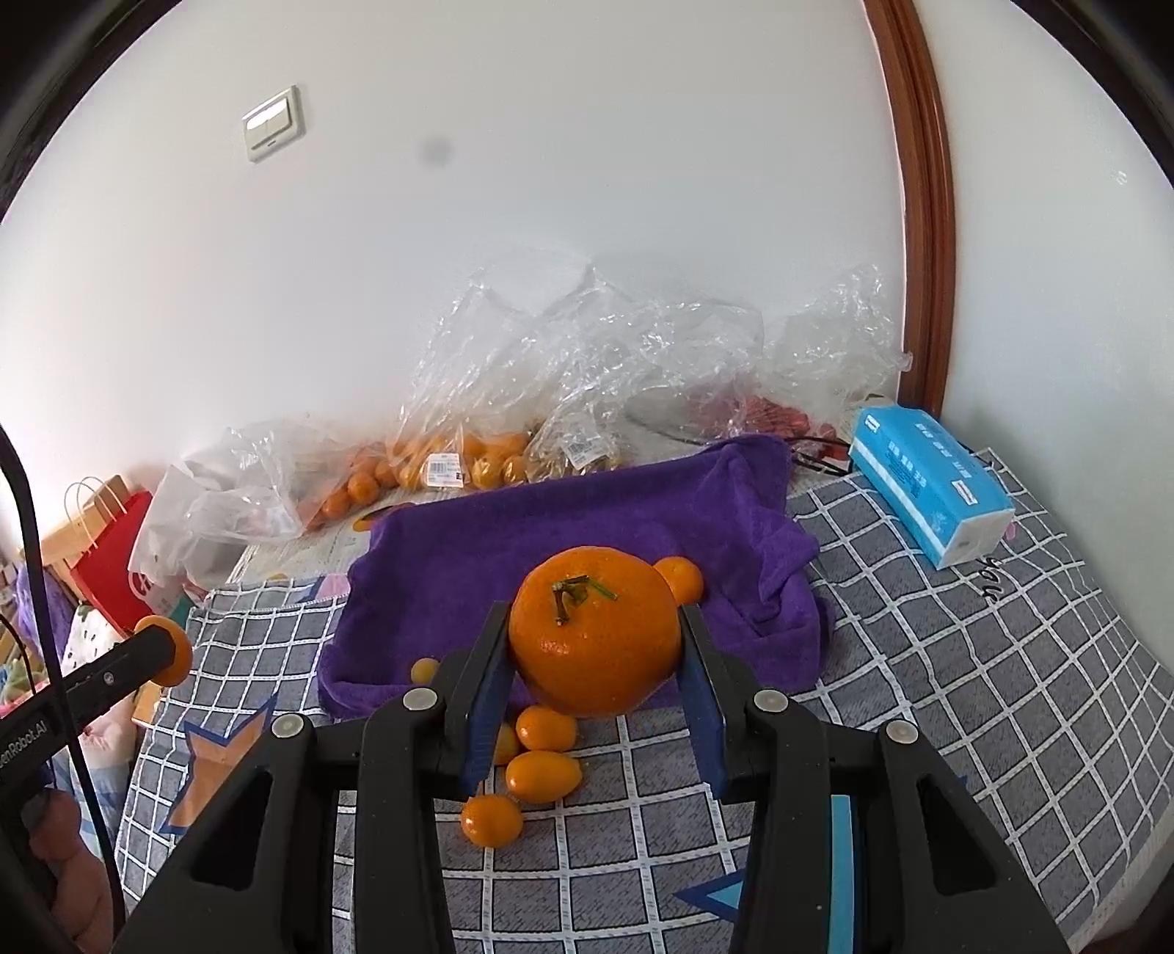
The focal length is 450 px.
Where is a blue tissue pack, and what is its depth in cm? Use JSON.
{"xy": [935, 485], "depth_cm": 27.2}
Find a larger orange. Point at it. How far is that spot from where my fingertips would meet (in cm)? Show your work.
Where the fingertips would meet: pixel (599, 624), depth ≈ 12.9 cm
Larger orange: pixel (593, 643), depth ≈ 8.8 cm
Ahead = object depth - fingertip depth = 8.8 - 12.9 = -4.1 cm
Right of the fingertips ≈ -0.2 cm
Down from the fingertips ≈ -0.7 cm
Distance = √(ahead² + right² + down²) = √((-4.1)² + (-0.2)² + (-0.7)²) = 4.2 cm
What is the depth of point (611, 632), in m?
0.09
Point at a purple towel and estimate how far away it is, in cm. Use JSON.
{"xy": [430, 577], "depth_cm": 37.5}
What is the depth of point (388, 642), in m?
0.32
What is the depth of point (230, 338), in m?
0.45
